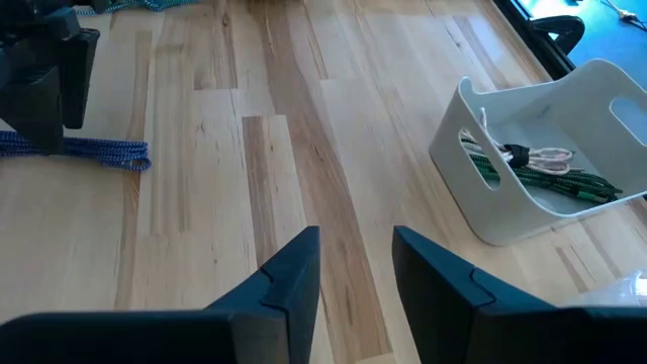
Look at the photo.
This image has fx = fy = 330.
Euclidean distance, fingertips → the white bin at (553,114)?
a. 0.647 m b. 0.379 m c. 1.107 m
b
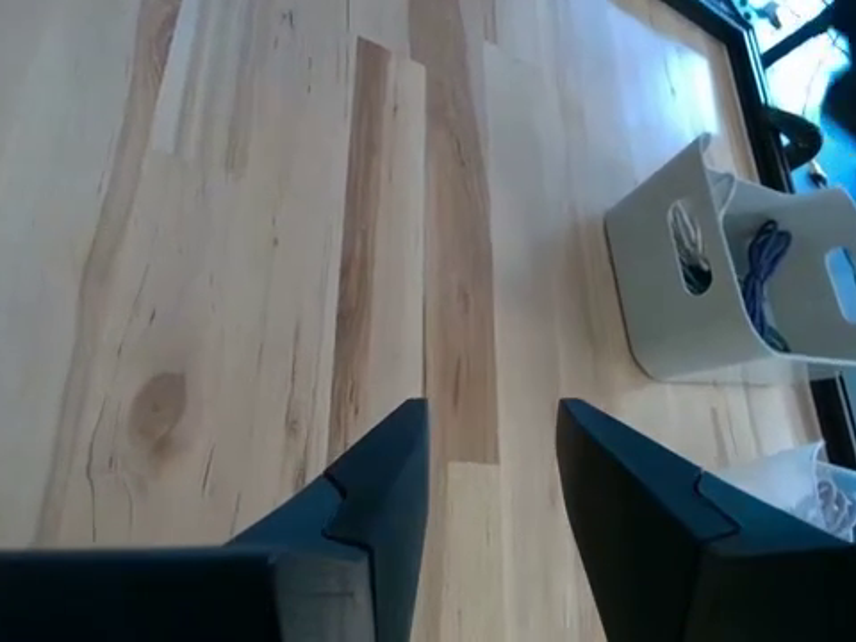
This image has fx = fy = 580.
Euclidean distance, fingertips → the white bin at (694,339)?
a. 0.129 m b. 0.251 m c. 0.067 m
b
